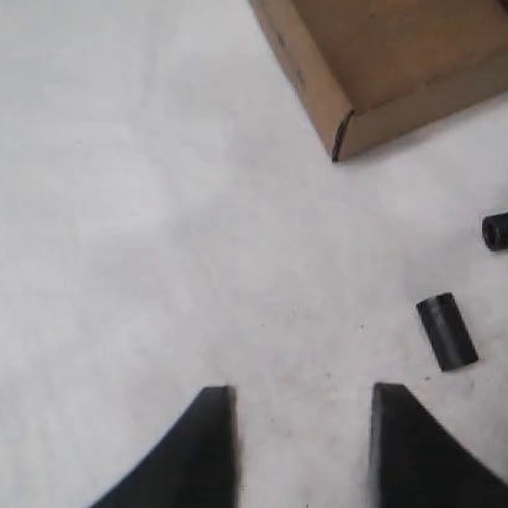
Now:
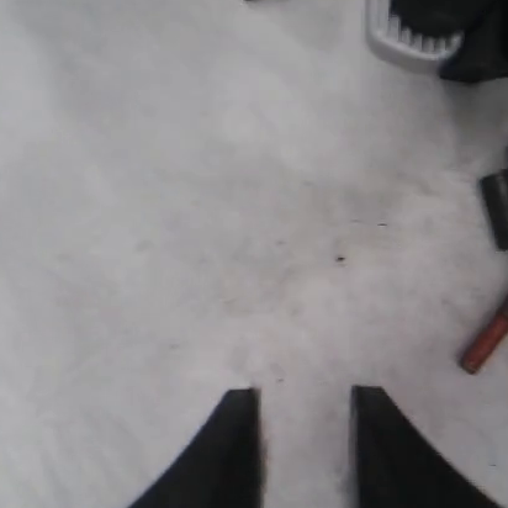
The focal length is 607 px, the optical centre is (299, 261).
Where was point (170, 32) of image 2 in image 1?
[266, 178]
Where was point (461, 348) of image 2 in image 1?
out of view
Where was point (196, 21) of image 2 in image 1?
[290, 172]
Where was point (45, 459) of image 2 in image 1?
out of view
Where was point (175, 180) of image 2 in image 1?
[243, 305]
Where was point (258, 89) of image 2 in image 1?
[332, 237]
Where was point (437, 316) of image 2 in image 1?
hidden
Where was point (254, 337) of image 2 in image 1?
[285, 465]
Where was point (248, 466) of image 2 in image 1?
on the gripper
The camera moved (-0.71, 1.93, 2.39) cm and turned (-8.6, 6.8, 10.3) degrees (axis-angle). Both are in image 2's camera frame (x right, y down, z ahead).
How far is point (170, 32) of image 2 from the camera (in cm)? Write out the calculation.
In image 1: (266, 178)
Lens distortion: small
Without the rotation = (266, 178) rotated by (8.6, -6.8, -10.3) degrees = (167, 95)
Shift in y = 95 − 32 = 63 px
Pixels from centre = 95 − 261 = -166 px
Depth = (focal length × move down − pixels from centre × move ahead) / shift = (607 × 1.93 − (-166) × 2.39) / 63 = (1171.51 − (-396.74)) / 63 = 1568.25 / 63 = 24.9 cm
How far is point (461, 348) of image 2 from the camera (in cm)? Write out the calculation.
In image 1: out of view, so can't triangulate
Depth by eye ≈ 25.7 cm
